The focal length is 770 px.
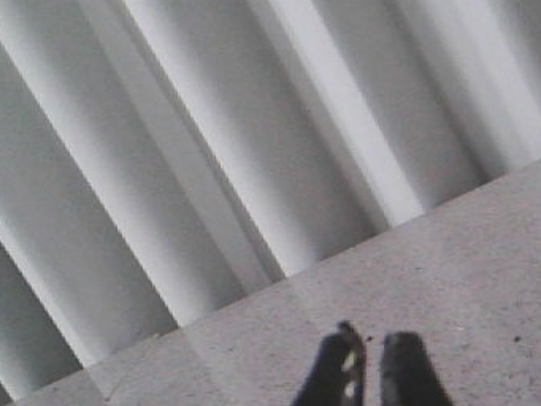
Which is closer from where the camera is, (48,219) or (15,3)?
(15,3)

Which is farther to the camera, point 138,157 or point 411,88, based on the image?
point 138,157

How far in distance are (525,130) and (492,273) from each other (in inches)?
8.41

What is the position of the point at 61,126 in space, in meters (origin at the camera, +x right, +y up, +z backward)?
(-0.187, 0.070, -0.729)

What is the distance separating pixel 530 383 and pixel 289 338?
25.1cm

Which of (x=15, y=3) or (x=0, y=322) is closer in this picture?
(x=15, y=3)

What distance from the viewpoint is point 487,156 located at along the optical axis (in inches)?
26.87

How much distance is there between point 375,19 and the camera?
65.5cm

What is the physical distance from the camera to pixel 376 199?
27.78 inches

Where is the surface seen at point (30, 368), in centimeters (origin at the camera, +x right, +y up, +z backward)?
(-24.8, -17.3, -86.3)

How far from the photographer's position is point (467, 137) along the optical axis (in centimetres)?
68.3

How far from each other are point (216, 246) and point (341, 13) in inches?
10.37

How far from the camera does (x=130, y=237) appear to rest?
758mm

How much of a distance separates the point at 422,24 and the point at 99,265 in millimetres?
398

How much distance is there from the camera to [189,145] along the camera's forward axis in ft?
2.42

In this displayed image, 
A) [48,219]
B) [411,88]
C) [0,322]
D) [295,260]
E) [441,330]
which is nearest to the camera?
[441,330]

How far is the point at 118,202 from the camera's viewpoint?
2.453 ft

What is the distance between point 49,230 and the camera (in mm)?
791

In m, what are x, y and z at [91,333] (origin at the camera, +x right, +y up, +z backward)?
(-0.177, -0.130, -0.815)

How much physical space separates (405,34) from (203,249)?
0.28 meters

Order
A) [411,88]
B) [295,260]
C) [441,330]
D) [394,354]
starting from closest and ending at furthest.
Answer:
[394,354], [441,330], [411,88], [295,260]

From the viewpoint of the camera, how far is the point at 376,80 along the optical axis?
0.66 meters

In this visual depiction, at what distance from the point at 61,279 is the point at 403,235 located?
352 millimetres
